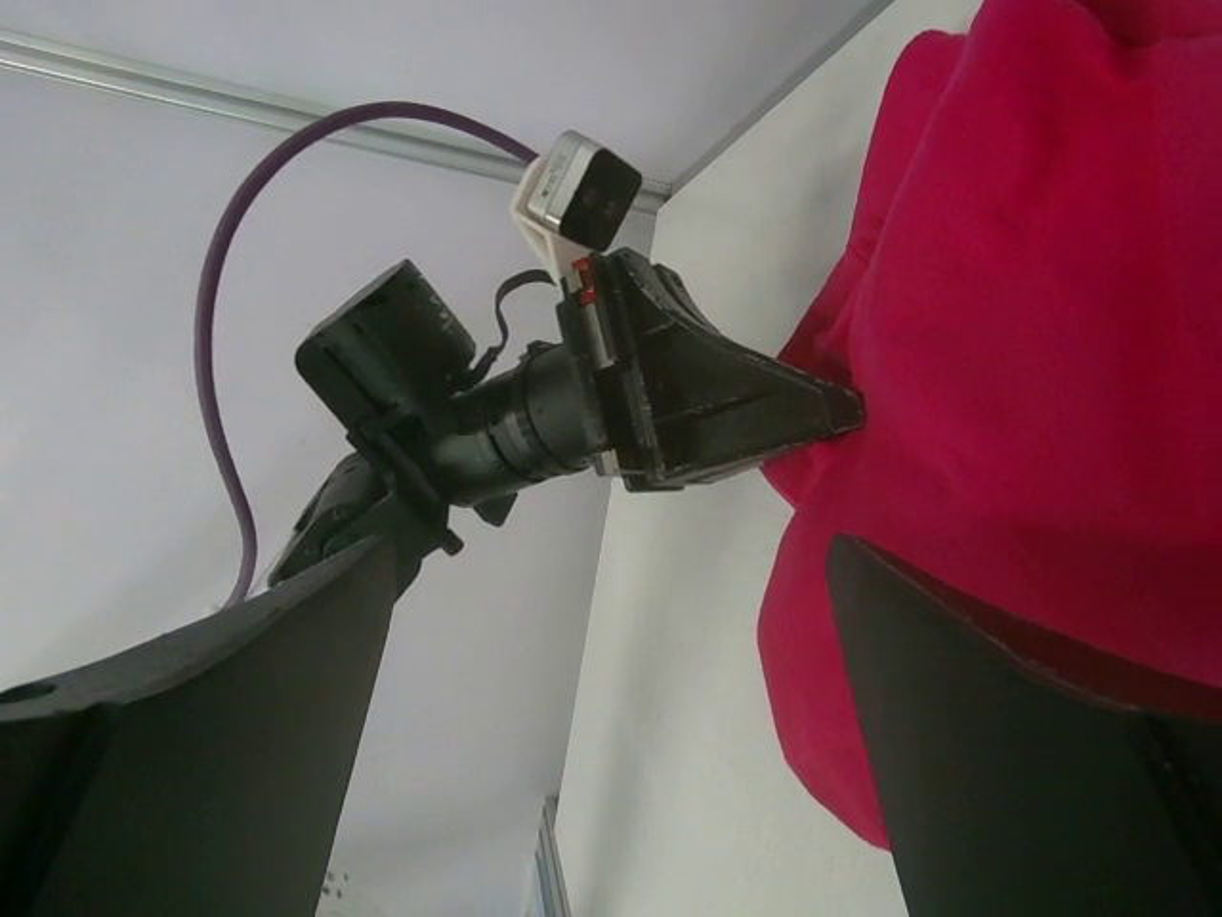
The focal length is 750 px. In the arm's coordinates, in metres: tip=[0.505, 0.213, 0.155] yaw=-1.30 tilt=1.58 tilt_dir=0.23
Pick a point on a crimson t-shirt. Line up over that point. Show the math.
Crimson t-shirt: at (1051, 323)
Going straight down, the gripper lands at: (1149, 640)
Error right in the image ~ 0.025 m, ignoring height (the point only appears left of the landing spot because of the viewpoint)
Error up in the image ~ 0.087 m
Image right, in the arm's axes = (cos(yaw), sin(yaw)) = (cos(-1.30), sin(-1.30)) = (0.267, -0.964)
Image up, in the arm's axes = (-sin(yaw), cos(yaw)) = (0.964, 0.267)
Move = error right * image right + error up * image up = 0.025 * (0.267, -0.964) + 0.087 * (0.964, 0.267) = (0.091, -0.001) m
Goal = tip + move = (0.505, 0.213) + (0.091, -0.001) = (0.596, 0.212) m
Distance to move = sqrt(0.091**2 + (-0.001)**2) = 0.091 m
Lined up before the move (within 0.02 m)? 0.091 >= 0.02, so no
